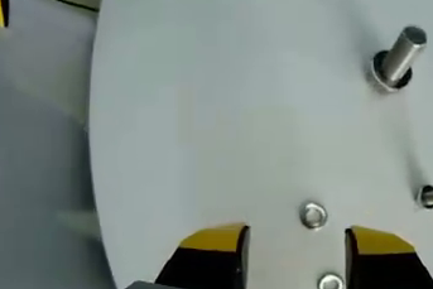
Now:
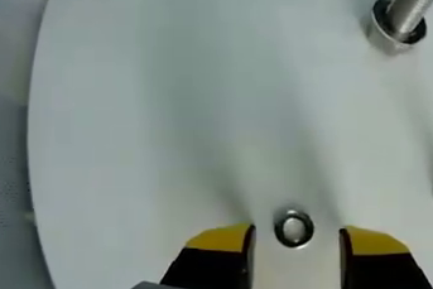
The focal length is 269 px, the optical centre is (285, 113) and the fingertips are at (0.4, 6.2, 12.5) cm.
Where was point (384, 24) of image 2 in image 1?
[379, 73]
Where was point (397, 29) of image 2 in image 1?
[388, 78]
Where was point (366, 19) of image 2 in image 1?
[366, 67]
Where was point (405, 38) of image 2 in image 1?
[395, 84]
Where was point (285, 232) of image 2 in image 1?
[307, 218]
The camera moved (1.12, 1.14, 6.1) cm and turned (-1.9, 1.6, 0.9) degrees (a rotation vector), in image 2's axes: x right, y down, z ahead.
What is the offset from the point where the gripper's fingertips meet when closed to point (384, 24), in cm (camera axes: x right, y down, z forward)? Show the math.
In image 1: (379, 73)
Lens distortion: too large to triangulate
Depth by eye: about 14.0 cm
Right of the camera: about 5.6 cm
Down from the camera: about -5.1 cm
From the fingertips = (right, down, depth) - fingertips = (5.6, -5.1, 14.0) - (0.4, 6.2, 12.5) = (5.2, -11.3, 1.5) cm
Between the fingers? no
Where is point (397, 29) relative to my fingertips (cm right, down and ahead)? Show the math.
In image 1: (388, 78)
Lens distortion: too large to triangulate
Depth by eye: about 13.6 cm
Right of the camera: about 6.2 cm
Down from the camera: about -4.7 cm
From the fingertips = (right, down, depth) - fingertips = (6.2, -4.7, 13.6) - (0.4, 6.2, 12.5) = (5.8, -10.9, 1.1) cm
Between the fingers? no
